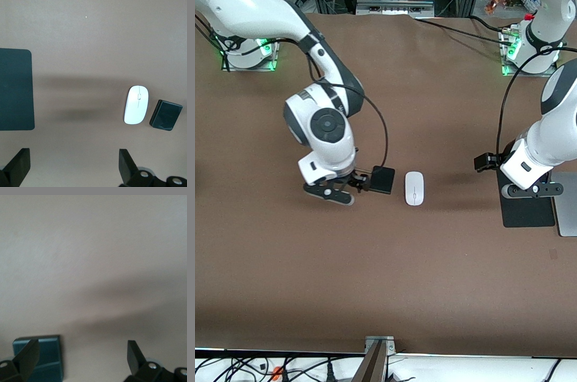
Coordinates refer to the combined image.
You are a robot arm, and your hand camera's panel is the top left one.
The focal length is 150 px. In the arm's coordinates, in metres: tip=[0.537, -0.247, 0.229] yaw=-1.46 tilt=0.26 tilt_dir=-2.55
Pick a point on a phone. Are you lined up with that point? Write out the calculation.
Phone: at (166, 115)
Spot straight below the gripper: (68, 90)
Offset right in the image ≈ 0.280 m
Offset up in the image ≈ -0.086 m
Image right, in the arm's axes = (cos(yaw), sin(yaw)) = (cos(-1.46), sin(-1.46)) = (0.111, -0.994)
Image up, in the arm's axes = (-sin(yaw), cos(yaw)) = (0.994, 0.111)
Move = offset right × image right + offset up × image up = 0.280 × (0.111, -0.994) + (-0.086) × (0.994, 0.111) = (-0.054, -0.288) m
Goal = tip + move = (0.537, -0.247) + (-0.054, -0.288) = (0.483, -0.535) m
Distance to move = √((-0.054)² + (-0.288)²) = 0.293 m
Lined up (within 0.02 m)? 0.293 ≥ 0.02, so no
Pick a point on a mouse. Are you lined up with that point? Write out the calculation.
Mouse: at (137, 105)
Spot straight below the gripper: (68, 90)
Offset right in the image ≈ 0.179 m
Offset up in the image ≈ -0.042 m
Image right, in the arm's axes = (cos(yaw), sin(yaw)) = (cos(-1.46), sin(-1.46)) = (0.111, -0.994)
Image up, in the arm's axes = (-sin(yaw), cos(yaw)) = (0.994, 0.111)
Move = offset right × image right + offset up × image up = 0.179 × (0.111, -0.994) + (-0.042) × (0.994, 0.111) = (-0.022, -0.183) m
Goal = tip + move = (0.537, -0.247) + (-0.022, -0.183) = (0.515, -0.430) m
Distance to move = √((-0.022)² + (-0.183)²) = 0.184 m
Lined up (within 0.02 m)? 0.184 ≥ 0.02, so no
